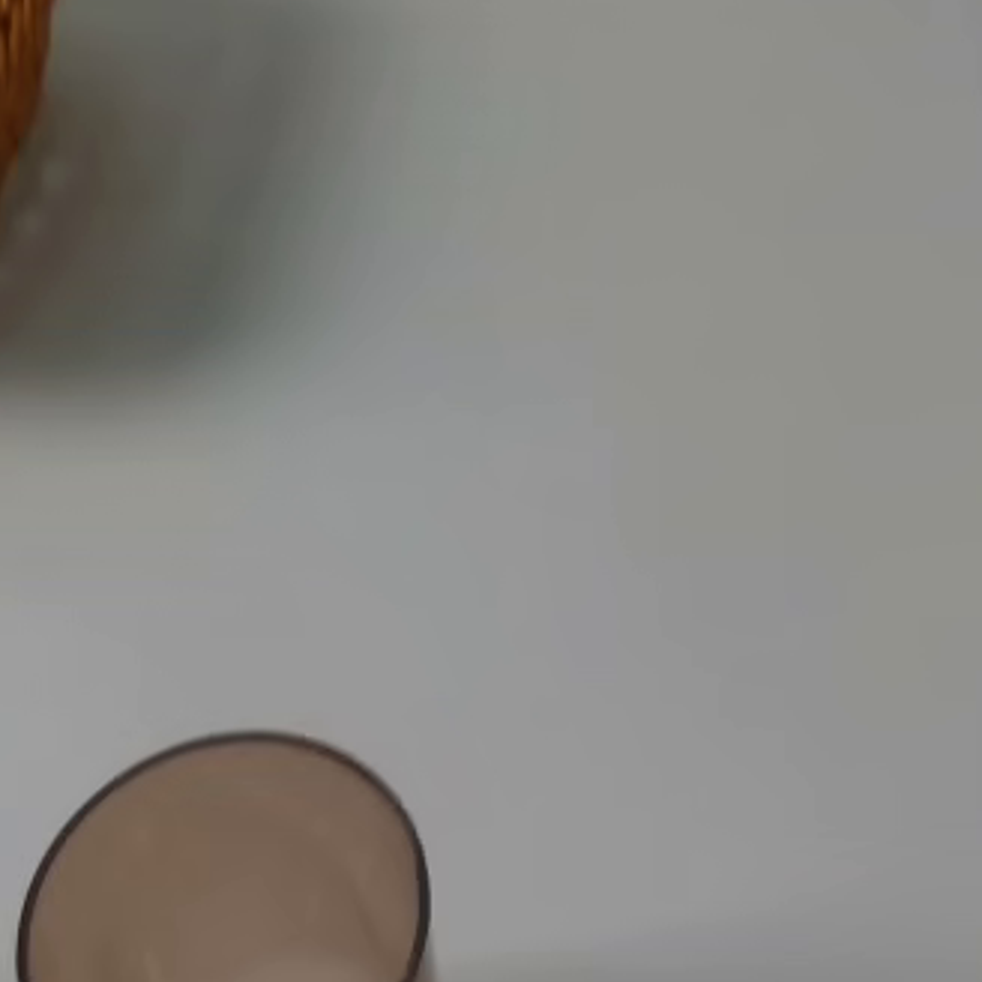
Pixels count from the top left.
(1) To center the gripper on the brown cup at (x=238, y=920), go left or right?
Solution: From what I can see, left.
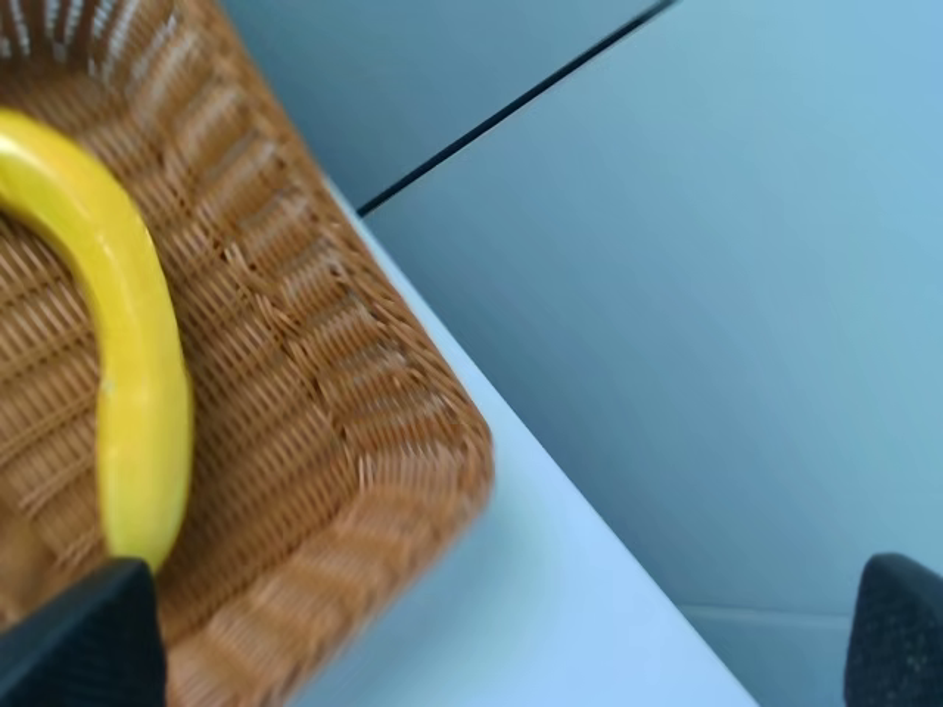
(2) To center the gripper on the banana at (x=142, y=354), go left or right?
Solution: From what I can see, left.
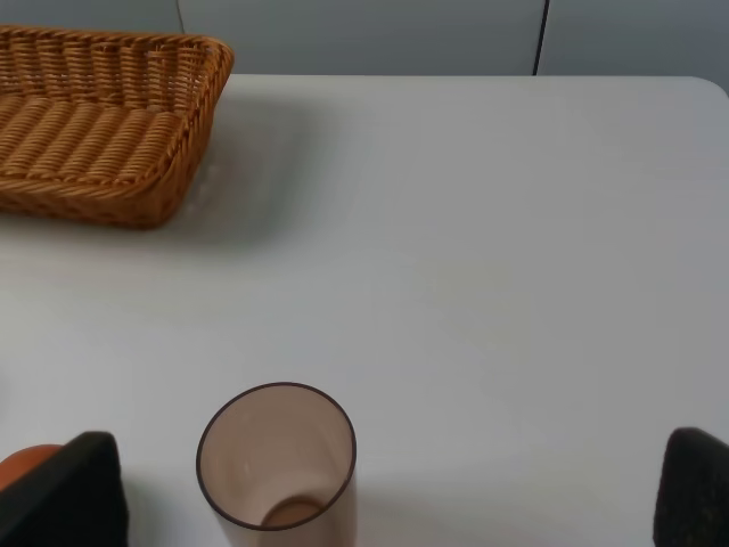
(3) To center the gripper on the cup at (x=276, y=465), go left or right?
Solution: From what I can see, left.
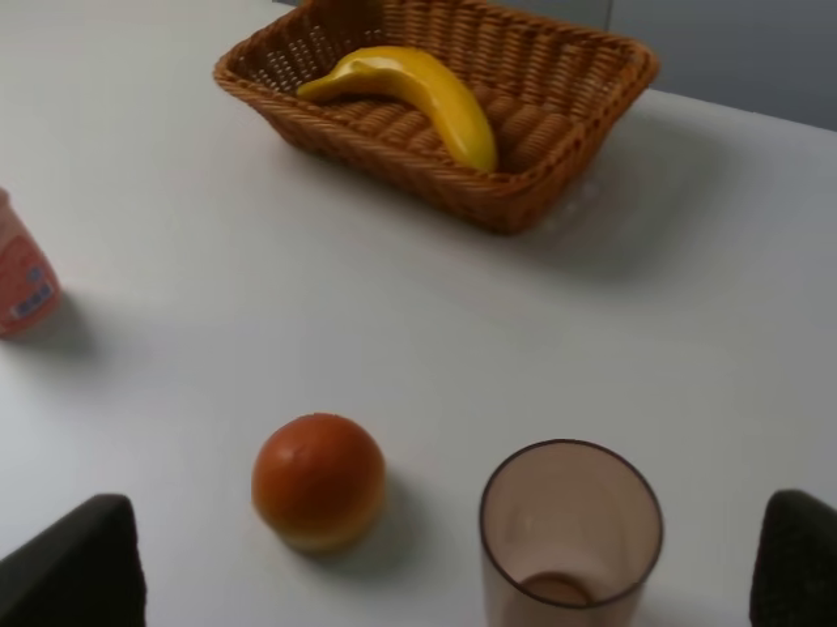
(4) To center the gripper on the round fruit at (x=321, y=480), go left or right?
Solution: From what I can see, left.
